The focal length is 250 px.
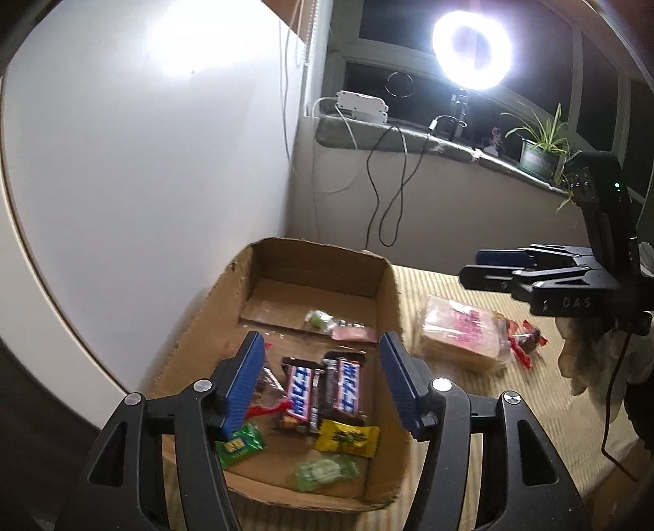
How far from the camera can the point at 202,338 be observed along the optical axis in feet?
0.648

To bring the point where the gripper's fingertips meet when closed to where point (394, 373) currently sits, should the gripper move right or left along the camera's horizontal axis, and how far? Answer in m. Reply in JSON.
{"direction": "right", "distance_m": 0.029}

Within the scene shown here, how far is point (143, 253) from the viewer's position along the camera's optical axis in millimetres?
155

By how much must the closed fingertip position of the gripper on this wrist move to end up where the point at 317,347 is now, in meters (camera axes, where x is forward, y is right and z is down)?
(0.121, -0.004, 0.044)

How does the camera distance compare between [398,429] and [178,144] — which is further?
[178,144]

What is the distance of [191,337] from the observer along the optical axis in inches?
7.17

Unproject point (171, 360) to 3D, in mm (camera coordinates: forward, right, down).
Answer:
(156, -113, 67)

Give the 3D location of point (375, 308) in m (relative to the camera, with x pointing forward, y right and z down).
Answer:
(0.304, 0.066, 0.046)

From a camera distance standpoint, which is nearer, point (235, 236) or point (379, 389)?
point (379, 389)

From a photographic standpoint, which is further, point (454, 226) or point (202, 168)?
point (454, 226)

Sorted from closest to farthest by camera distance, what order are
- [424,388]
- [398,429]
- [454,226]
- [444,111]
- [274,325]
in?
1. [424,388]
2. [398,429]
3. [274,325]
4. [454,226]
5. [444,111]

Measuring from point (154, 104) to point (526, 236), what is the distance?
94.1 centimetres

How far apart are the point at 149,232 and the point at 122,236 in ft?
0.101

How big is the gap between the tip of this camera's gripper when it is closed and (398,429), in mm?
93

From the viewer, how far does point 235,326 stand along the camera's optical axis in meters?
0.257

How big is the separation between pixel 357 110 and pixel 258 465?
2.425 ft

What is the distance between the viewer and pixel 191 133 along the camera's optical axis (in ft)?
0.586

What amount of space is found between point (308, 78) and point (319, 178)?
11.06 inches

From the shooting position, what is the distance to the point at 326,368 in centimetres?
21.7

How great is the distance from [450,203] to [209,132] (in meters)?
0.621

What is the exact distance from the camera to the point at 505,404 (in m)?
0.055

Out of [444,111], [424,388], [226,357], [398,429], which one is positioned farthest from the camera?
[444,111]

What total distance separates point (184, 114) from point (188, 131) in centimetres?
1.8

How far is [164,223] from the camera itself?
0.177m

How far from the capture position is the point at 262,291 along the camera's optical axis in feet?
1.006

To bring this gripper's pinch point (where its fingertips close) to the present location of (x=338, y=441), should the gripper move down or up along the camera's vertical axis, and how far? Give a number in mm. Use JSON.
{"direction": "down", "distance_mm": 99}

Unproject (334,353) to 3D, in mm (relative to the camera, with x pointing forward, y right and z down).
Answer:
(243, 12, 82)
